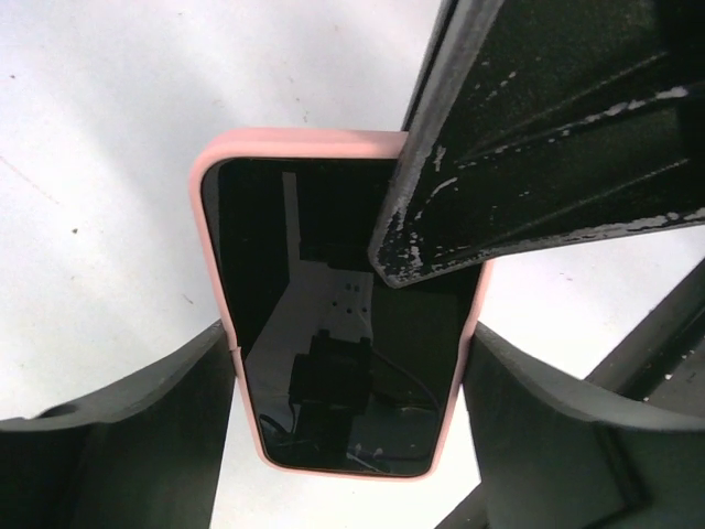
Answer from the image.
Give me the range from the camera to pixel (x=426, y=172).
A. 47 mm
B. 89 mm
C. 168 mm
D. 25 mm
B
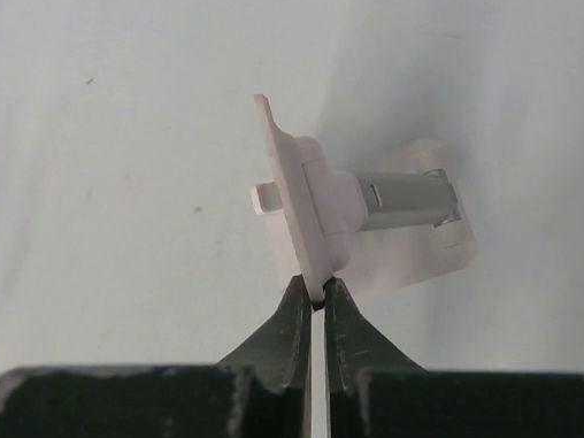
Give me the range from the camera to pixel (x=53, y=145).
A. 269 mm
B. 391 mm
B
